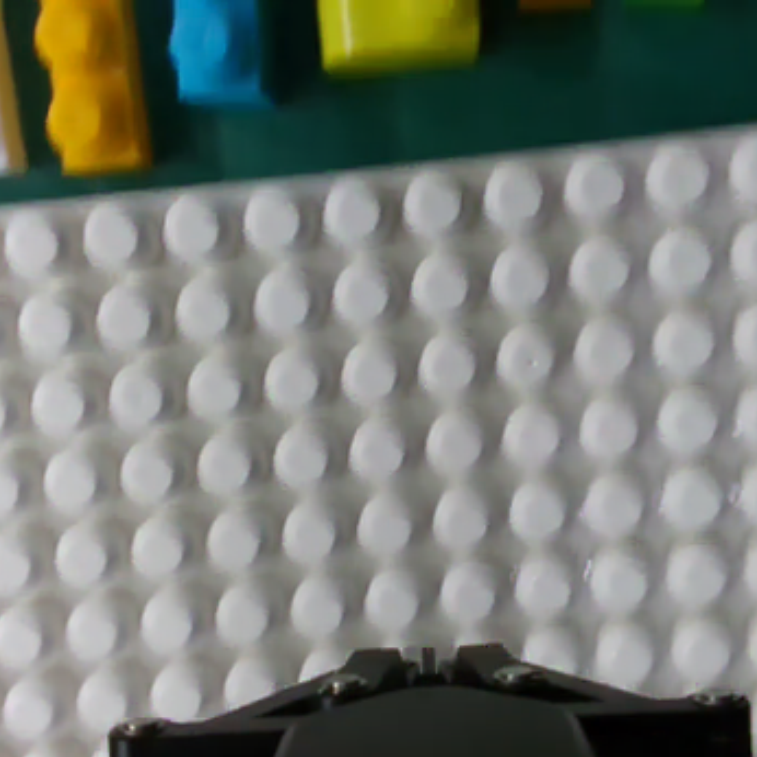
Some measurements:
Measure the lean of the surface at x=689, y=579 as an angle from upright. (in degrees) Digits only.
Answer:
83
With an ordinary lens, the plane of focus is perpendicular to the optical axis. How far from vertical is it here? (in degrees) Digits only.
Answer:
81
